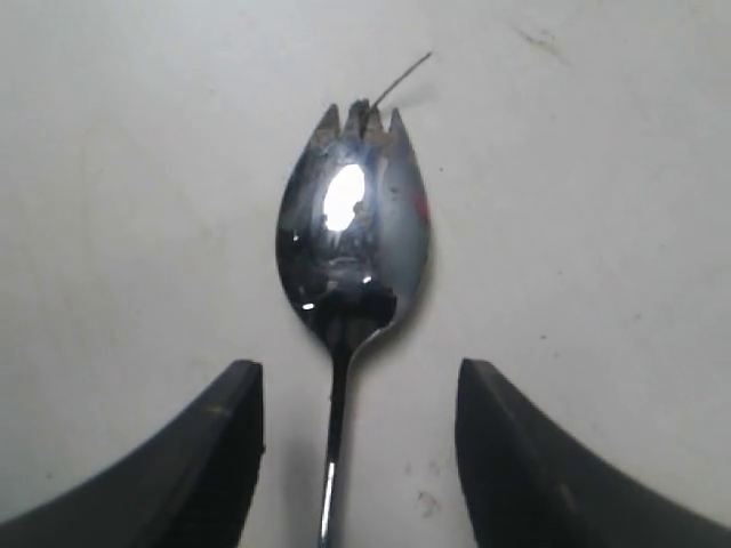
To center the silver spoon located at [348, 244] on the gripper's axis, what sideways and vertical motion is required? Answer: Move 0.3 cm left and 2.5 cm up.
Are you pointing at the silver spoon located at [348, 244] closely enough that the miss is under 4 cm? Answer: yes
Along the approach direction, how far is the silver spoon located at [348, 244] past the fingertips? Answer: About 2.8 cm along the axis.
